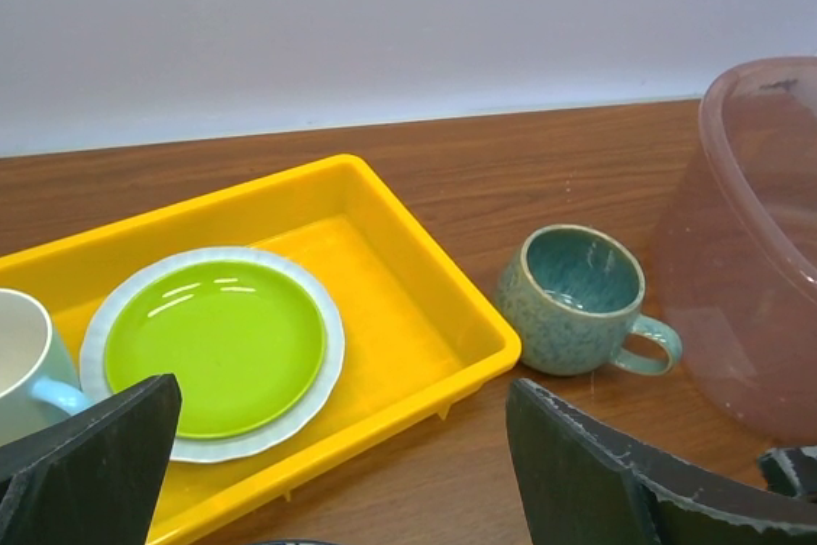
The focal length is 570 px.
Want the grey-green mug closer to the image centre? Push it from which side, left or right? -> right
Holding the gripper still, which way must the grey-green mug be shifted, right or left as the camera sees it, to end up at the gripper? -> left
